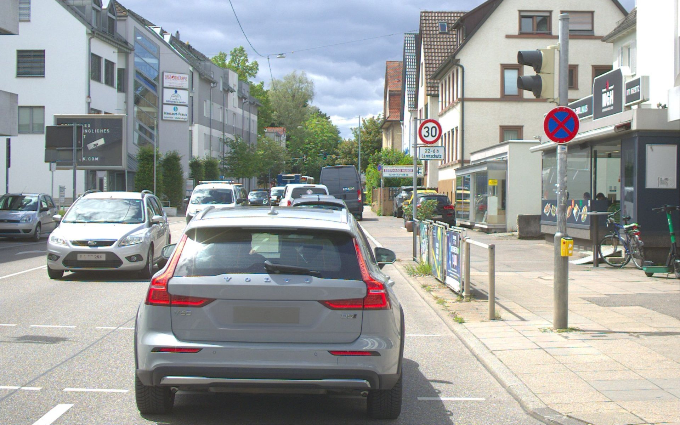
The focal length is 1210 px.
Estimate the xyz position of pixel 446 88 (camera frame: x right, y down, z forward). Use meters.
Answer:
(6.45, -7.06, 72.28)

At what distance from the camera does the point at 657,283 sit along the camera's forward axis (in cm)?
2039

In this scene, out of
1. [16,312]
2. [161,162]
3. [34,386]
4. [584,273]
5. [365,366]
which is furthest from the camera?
[161,162]

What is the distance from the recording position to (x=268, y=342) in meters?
7.51

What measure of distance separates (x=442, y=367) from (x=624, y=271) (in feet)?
42.7

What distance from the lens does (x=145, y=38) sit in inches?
3128

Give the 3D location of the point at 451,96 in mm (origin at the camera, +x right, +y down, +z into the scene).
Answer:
(6196, -6047, 66199)

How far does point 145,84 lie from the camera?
7946cm

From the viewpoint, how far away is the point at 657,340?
12.6 metres

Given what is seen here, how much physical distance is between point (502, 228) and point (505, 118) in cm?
1573

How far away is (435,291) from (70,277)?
6539 mm

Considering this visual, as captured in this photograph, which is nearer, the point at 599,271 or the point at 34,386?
the point at 34,386

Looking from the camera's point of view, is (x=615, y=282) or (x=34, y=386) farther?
(x=615, y=282)

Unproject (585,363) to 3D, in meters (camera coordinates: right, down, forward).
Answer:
(2.28, 1.42, 11.17)

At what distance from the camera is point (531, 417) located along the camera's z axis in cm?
885

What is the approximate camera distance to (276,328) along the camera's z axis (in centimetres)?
750

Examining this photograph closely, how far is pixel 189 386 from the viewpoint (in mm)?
7445

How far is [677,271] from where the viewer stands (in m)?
21.0

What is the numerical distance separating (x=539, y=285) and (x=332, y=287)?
13139 mm

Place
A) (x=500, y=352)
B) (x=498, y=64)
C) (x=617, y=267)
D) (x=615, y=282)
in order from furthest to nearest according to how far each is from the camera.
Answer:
(x=498, y=64), (x=617, y=267), (x=615, y=282), (x=500, y=352)

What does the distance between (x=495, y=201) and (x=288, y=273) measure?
108ft

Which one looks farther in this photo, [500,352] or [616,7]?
[616,7]

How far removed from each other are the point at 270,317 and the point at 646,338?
6539 mm
